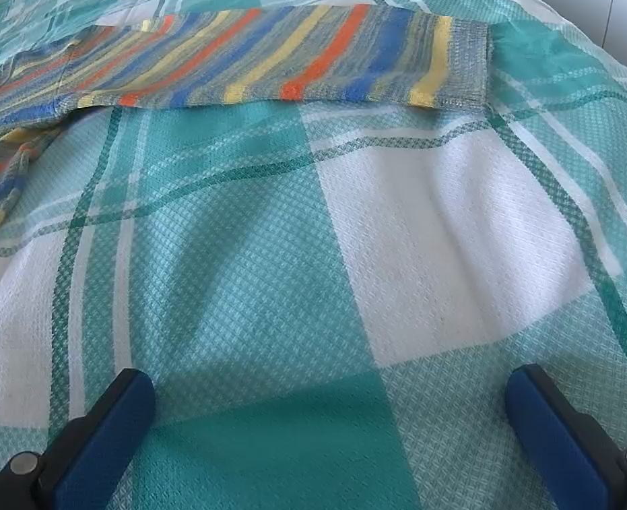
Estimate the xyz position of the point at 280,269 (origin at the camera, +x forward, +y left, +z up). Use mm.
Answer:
(121, 10, -4)

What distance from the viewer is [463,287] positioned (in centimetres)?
10.8

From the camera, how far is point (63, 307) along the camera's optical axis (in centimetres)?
12.3

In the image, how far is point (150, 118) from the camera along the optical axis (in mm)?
191

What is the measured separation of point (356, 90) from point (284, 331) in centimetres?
11.4

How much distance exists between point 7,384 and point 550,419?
0.504ft

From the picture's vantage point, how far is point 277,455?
88mm

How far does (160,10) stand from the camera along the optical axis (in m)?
0.324

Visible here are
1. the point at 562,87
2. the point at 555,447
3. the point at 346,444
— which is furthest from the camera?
the point at 562,87

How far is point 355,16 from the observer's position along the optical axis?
0.223 m

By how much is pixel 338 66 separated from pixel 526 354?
15.6cm

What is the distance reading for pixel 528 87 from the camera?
0.533ft

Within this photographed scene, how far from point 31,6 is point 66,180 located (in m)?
1.241

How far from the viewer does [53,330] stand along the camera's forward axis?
117mm

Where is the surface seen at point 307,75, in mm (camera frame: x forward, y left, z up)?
(183, 3, 85)

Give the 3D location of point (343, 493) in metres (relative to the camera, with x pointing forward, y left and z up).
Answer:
(0.081, -0.006, -0.053)

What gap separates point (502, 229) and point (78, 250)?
149mm

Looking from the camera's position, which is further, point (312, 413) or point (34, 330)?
point (34, 330)

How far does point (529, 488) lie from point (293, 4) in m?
0.307

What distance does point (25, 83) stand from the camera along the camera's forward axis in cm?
27.0

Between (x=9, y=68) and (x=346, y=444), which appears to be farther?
(x=9, y=68)

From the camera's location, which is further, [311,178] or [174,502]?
[311,178]

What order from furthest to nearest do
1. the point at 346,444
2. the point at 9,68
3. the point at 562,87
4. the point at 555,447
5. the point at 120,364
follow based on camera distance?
1. the point at 9,68
2. the point at 562,87
3. the point at 120,364
4. the point at 346,444
5. the point at 555,447
